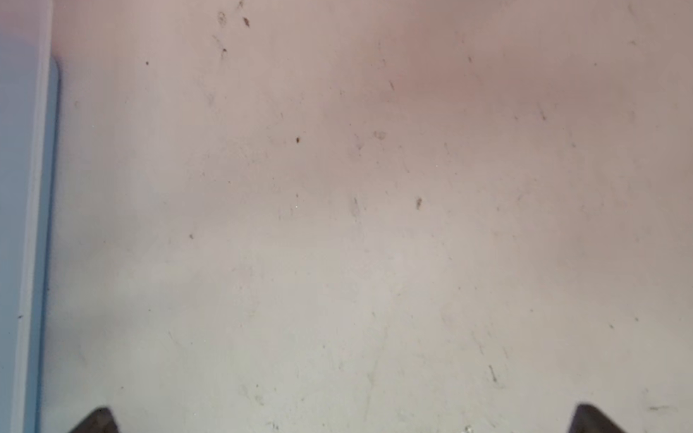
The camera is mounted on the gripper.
Prompt: Please report the distance between the lens and the spot at (535, 49). (in centimetres) No need to be exact.
Response: 16

Prompt: Which one's nearer, the spot at (226, 341) or the spot at (487, 294)?
Response: spot at (487, 294)

Prompt: dist the spot at (173, 187) to the spot at (300, 85) (centimetres)? No need to be exact.
Response: 8

Prompt: Looking at this photo, what's the depth of the spot at (173, 187) (centimetres)? No need to be exact.
Response: 23

Prompt: The spot at (535, 49) to the spot at (602, 251), how far (centimetres)? No need to be exact.
Response: 7

Prompt: Tell me how far into the scene the spot at (602, 251) sits, measured from the camera. (in centimetres) No need to be exact.
Response: 16

Prompt: Let me know the depth of the spot at (300, 85). (in centimetres) No need to be exact.
Response: 20

Prompt: Please verify whether the lens is less than 9 centimetres from the spot at (292, 57). Reply YES or NO.
Response: NO

